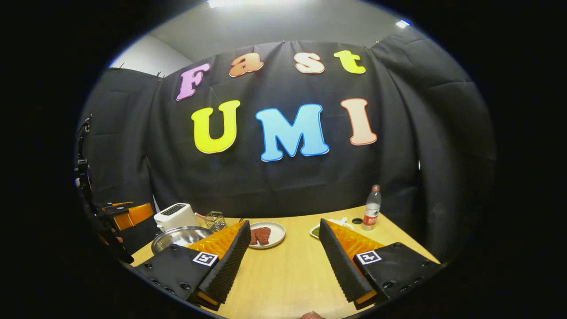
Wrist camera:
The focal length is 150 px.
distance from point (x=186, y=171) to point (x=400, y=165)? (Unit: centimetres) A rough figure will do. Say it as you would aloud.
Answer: One hundred thirty-two centimetres.
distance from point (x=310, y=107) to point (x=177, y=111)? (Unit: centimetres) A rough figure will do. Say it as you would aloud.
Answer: Eighty-seven centimetres.
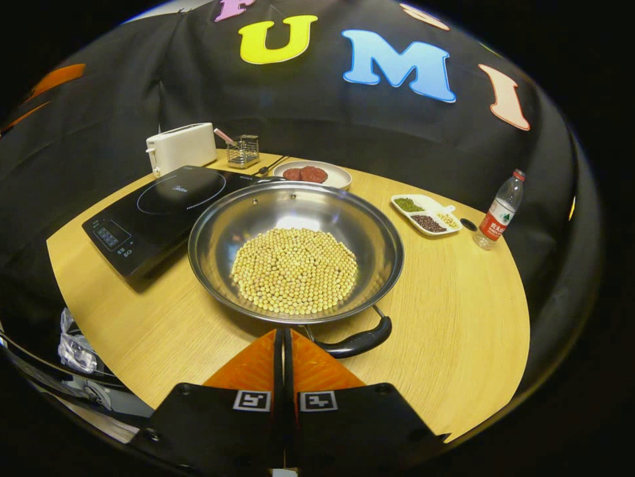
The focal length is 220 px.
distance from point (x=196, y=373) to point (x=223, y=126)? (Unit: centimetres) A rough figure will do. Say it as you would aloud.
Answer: Ninety-three centimetres.
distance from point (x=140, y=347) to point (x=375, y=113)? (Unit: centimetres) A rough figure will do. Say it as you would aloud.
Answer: Eighty-two centimetres.
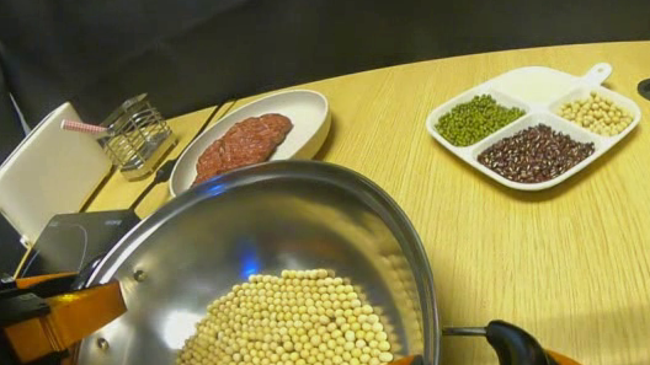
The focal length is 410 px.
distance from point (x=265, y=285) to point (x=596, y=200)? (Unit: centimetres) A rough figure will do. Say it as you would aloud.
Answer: Twenty-five centimetres.
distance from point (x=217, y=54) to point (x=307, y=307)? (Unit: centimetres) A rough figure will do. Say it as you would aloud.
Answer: Fifty-six centimetres.
